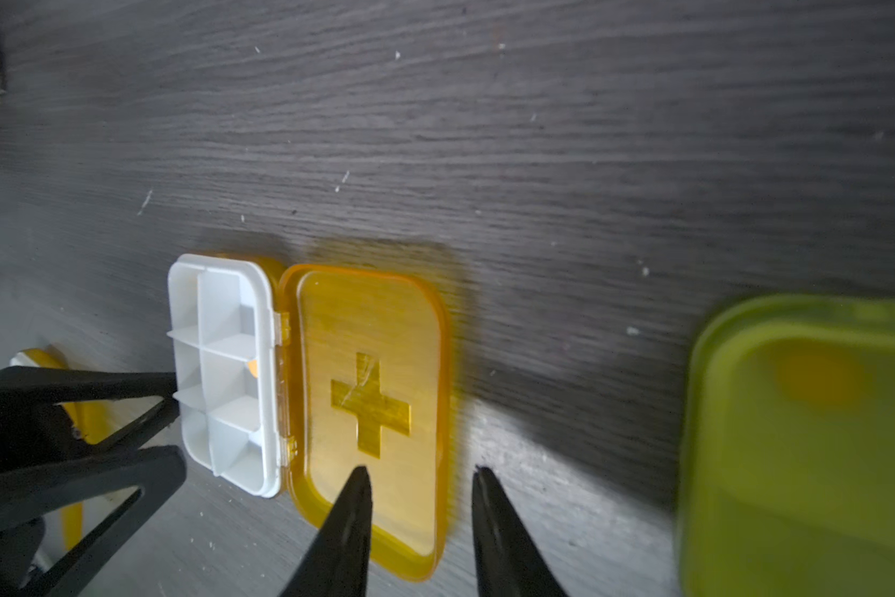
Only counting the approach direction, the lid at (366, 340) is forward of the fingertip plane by 4.4 centimeters.
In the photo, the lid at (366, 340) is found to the left of the gripper.
